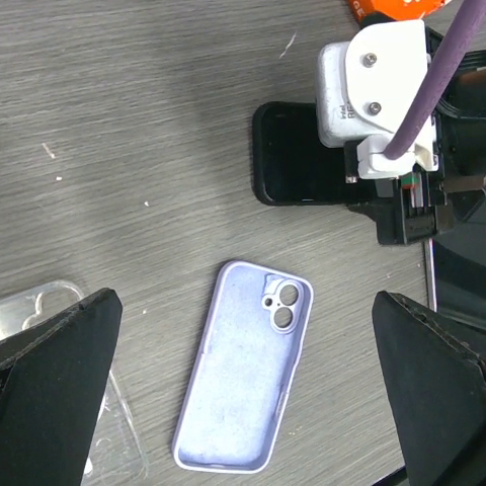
How far from the camera would you say the phone case @ (250, 348) is? Give it in centimetres. Just the number. 32.7
Relative to my fingertips, how far to the side is the phone case @ (250, 348)? Give it in centimetres. Just the number. Use signs: + is right. -0.5
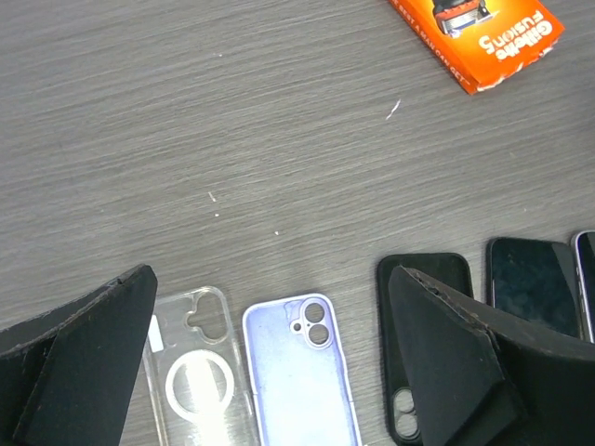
How far from the camera would you say the black rubbery phone case @ (443, 265) is? Give it in centimetres. Just the number. 34.0
Relative to my fingertips, how far to the side is the black rubbery phone case @ (443, 265)? Give it in centimetres. Just the number. Positive means right. +13.7
